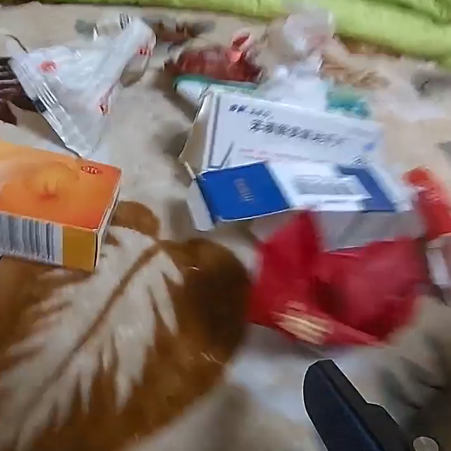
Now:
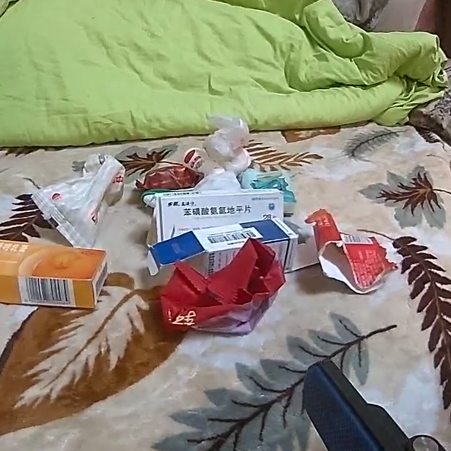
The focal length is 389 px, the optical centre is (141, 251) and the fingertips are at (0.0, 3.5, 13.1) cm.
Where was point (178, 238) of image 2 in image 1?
[245, 171]
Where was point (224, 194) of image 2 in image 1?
[310, 111]
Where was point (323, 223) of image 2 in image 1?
[435, 197]
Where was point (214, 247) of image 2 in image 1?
[306, 202]
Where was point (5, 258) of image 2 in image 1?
out of view
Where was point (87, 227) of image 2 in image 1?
[91, 119]
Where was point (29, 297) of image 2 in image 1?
out of view
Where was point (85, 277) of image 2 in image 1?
[87, 223]
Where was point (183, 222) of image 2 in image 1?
[246, 140]
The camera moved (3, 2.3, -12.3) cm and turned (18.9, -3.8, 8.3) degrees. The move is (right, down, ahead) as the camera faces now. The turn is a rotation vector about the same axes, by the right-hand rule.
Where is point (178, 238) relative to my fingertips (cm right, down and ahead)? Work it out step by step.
Match in image 1: (245, 171)
Lens distortion: small
Corrected for the turn = (245, 171) rotated by (-18.9, 3.8, -8.3) degrees = (268, 284)
Parallax in x = 268 - 178 = 90 px
Pixels from centre = 268 - 141 = 127 px
Depth = (focal length · move right - pixels from centre · move ahead) / parallax = (389 · 3 - 127 · (-12.3)) / 90 = (1167 - (-1562.1)) / 90 = 2729.1 / 90 = 30.3 cm
Right of the camera = (x - centre x) · depth / focal length = (178 - 141) · 30.3 / 389 = 2.9 cm
Down from the camera = (y - centre y) · depth / focal length = (238 - 251) · 30.3 / 389 = -1.0 cm
From the fingertips = (right, down, depth) - fingertips = (2.9, -1.0, 30.3) - (0.0, 3.5, 13.1) = (2.9, -4.5, 17.2) cm
Between the fingers? no
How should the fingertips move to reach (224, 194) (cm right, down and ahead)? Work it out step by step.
Match in image 1: (310, 111)
Lens distortion: too large to triangulate
Estimated depth ≈ 32.0 cm
Right of the camera ≈ 7.0 cm
Down from the camera ≈ -4.8 cm
From the fingertips = (right, down, depth) - fingertips = (7.0, -4.8, 32.0) - (0.0, 3.5, 13.1) = (7.0, -8.3, 18.9) cm
Between the fingers? no
